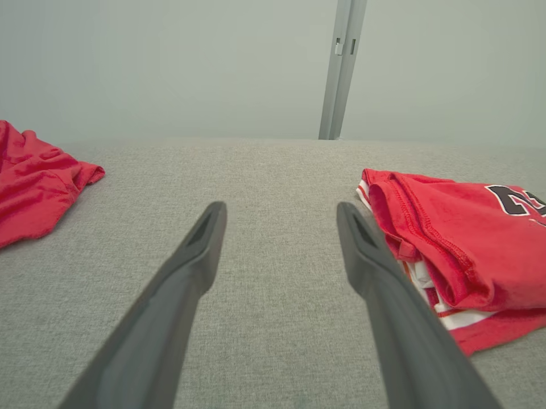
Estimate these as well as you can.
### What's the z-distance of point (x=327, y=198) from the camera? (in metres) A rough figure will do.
0.32 m

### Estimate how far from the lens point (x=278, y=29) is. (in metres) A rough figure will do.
0.63 m

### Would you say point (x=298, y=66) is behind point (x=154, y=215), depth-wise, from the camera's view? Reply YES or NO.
YES

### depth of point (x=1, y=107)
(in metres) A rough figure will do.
0.68 m

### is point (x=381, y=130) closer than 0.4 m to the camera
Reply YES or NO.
NO

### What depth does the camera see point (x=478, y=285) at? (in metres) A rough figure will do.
0.18 m

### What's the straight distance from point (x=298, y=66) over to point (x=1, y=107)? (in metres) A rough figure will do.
0.77 m

